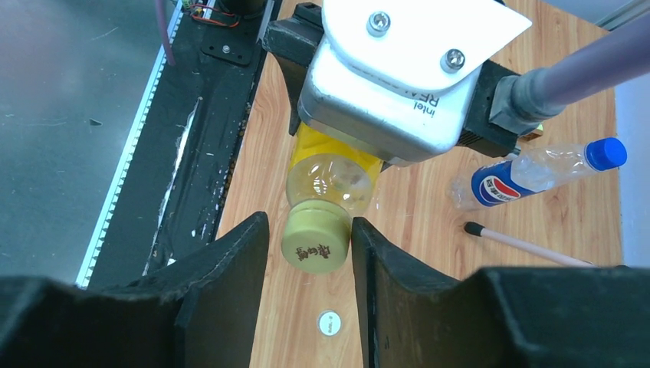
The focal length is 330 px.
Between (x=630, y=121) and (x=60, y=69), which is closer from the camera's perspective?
(x=60, y=69)

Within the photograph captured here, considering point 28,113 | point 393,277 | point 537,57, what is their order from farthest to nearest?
1. point 537,57
2. point 28,113
3. point 393,277

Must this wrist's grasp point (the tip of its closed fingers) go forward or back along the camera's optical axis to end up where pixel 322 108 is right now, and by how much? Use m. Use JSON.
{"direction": "back", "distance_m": 0.065}

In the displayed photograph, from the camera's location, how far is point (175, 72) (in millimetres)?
444

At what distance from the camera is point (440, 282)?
7.3 centimetres

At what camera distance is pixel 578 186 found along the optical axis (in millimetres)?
606

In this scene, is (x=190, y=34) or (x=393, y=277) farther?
(x=190, y=34)

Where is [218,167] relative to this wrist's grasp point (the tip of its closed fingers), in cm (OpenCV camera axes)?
(-13.1, -3.7, 28.8)

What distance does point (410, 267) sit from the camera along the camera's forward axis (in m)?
0.087

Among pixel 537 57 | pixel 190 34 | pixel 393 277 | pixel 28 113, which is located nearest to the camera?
pixel 393 277

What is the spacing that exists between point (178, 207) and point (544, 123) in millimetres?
648

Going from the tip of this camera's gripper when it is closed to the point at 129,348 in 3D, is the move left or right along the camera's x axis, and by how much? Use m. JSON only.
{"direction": "left", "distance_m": 0.026}

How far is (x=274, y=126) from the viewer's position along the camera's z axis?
1.539 feet

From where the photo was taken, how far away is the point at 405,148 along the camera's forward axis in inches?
3.45

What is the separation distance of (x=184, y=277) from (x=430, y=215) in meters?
0.477

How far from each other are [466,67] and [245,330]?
107mm

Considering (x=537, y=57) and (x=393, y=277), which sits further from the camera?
(x=537, y=57)

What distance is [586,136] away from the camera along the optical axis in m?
0.639

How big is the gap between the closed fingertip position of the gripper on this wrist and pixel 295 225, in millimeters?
11

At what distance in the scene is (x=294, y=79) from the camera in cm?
17.1

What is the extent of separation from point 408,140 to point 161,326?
66 millimetres

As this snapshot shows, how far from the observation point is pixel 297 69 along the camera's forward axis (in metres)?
0.148

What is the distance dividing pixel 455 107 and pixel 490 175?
0.393m

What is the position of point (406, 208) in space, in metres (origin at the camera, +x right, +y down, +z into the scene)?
(0.129, 0.041, 0.499)

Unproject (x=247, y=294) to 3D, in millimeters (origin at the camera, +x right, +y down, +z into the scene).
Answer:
(-26, 40, 117)

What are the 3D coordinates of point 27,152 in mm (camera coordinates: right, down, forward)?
(-341, -34, 378)

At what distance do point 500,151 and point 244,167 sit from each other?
1.281ft
